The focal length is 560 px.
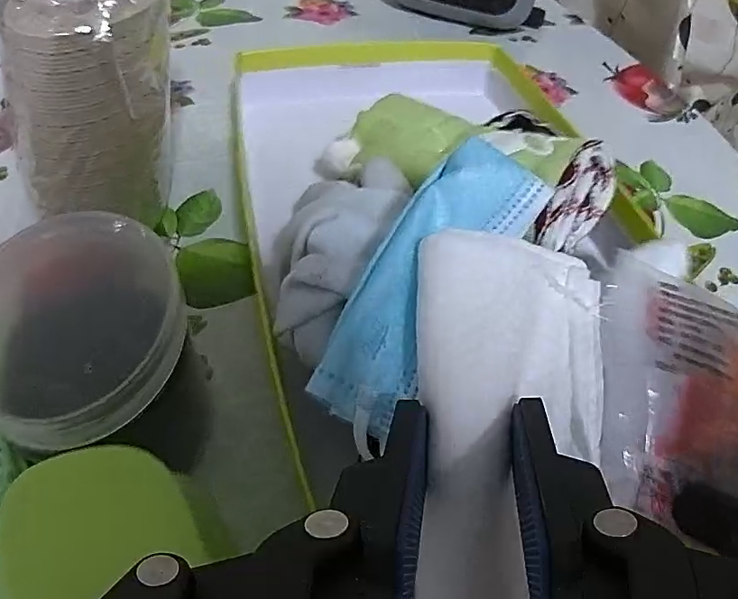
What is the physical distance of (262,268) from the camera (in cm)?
21.5

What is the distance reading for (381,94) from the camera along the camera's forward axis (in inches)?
11.68

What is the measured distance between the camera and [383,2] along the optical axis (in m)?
0.41

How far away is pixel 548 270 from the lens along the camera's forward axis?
0.14 meters

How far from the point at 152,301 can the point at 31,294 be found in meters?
0.04

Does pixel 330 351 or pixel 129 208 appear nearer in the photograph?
pixel 330 351

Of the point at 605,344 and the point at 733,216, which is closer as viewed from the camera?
the point at 605,344

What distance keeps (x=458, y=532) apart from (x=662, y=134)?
309 millimetres

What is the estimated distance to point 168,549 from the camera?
0.10m

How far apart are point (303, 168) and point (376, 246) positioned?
119mm

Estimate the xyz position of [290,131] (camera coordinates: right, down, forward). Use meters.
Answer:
(-0.042, -0.084, 0.273)

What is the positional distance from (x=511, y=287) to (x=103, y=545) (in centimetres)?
10.9

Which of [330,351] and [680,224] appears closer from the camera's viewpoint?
[330,351]

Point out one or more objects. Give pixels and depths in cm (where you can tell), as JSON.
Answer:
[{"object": "white cloth", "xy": [514, 311], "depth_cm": 12.8}, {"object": "shallow green-rimmed tray", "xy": [253, 165], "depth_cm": 25.5}, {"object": "striped roll", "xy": [585, 188]}, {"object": "grey cloth", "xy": [322, 256], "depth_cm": 15.7}, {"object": "blue mask", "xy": [405, 275], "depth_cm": 14.0}, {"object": "lidded tub", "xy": [75, 327], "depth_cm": 12.9}]

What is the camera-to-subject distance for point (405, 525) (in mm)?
84

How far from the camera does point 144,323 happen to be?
0.433 ft

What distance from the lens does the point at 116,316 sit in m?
0.13

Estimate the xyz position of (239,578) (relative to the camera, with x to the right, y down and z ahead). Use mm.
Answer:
(-20, 41, 73)
